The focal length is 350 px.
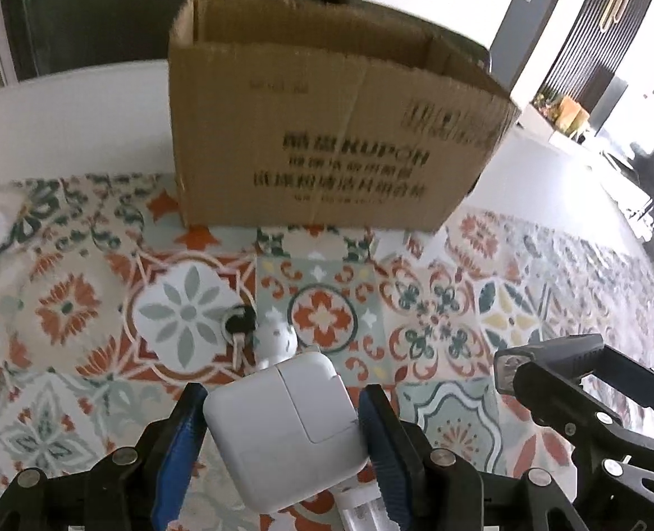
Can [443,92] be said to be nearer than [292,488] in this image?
No

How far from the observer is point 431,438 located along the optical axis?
20.6 cm

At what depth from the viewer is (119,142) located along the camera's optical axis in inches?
11.80

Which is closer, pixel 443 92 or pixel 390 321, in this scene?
pixel 443 92

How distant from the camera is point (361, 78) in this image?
0.171 metres

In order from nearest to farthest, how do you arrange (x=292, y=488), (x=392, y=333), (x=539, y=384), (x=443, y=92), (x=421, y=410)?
(x=292, y=488)
(x=539, y=384)
(x=443, y=92)
(x=421, y=410)
(x=392, y=333)

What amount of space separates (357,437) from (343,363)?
12.7cm

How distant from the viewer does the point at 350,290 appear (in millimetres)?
258

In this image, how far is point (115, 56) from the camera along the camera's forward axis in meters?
0.433

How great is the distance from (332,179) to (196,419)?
187mm

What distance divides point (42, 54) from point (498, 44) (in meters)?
3.478

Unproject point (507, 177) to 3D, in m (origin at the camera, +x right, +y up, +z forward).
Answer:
(0.265, 0.133, 0.445)

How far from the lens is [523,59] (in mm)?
2185

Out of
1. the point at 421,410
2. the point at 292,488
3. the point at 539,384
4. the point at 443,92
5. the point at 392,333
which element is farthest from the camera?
the point at 392,333

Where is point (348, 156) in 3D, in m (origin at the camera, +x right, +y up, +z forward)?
(0.016, 0.072, 0.221)

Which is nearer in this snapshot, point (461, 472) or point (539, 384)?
point (461, 472)

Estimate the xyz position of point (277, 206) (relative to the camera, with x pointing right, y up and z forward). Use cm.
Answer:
(-3.6, 4.4, 25.3)

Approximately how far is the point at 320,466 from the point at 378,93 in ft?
0.610

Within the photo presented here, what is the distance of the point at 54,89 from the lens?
13.86 inches

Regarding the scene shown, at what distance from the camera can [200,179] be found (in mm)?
212

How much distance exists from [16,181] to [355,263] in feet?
1.153

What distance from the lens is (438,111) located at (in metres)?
0.197

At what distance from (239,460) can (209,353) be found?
12.8 cm
